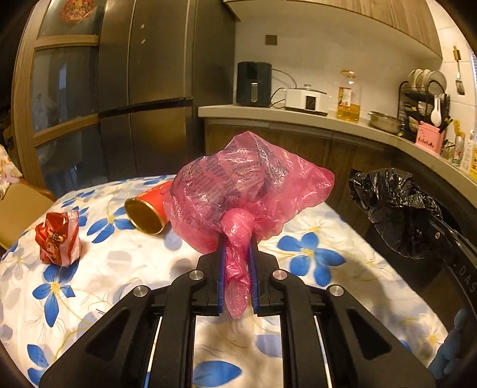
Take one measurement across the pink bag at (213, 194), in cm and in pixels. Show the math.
Physical size: about 8.1 cm
Edges: (179, 170), (271, 236)
Size in the image = sqrt((271 - 179)^2 + (236 - 170)^2) = 113 px
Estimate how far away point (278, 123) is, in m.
0.768
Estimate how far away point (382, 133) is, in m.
0.614
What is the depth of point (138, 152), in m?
0.893
